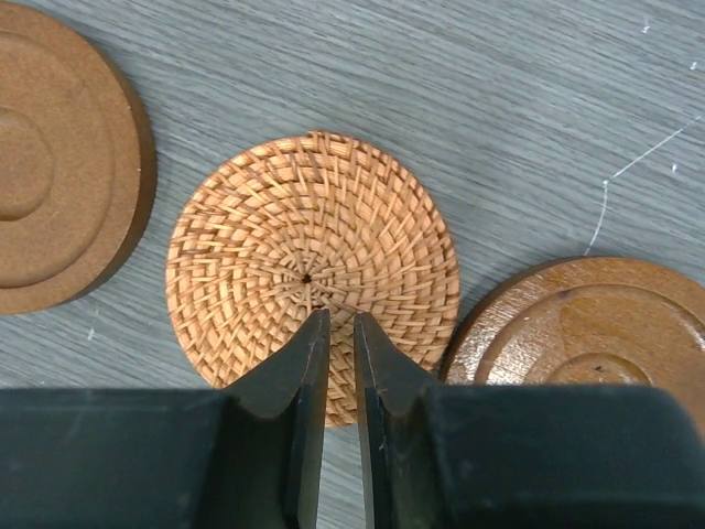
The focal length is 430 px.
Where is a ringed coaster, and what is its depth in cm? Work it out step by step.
Position in the image: (55, 154)
Opposite edges: (78, 34), (78, 295)
Size in the image = 295 - 34 = 261 px
Actual size ≈ 9.0 cm
Depth = focal length · actual size / size in the image = 430 · 9.0 / 261 = 14.8 cm
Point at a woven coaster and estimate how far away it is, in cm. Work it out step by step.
Position in the image: (311, 259)
Opposite edges: (174, 225), (455, 321)
Size in the image = √((455 - 174)² + (321 - 225)²) = 297 px
Actual size ≈ 10.7 cm
Depth = focal length · actual size / size in the image = 430 · 10.7 / 297 = 15.5 cm
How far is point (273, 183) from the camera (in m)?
0.152
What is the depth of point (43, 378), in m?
0.169
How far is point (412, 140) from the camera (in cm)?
15.5
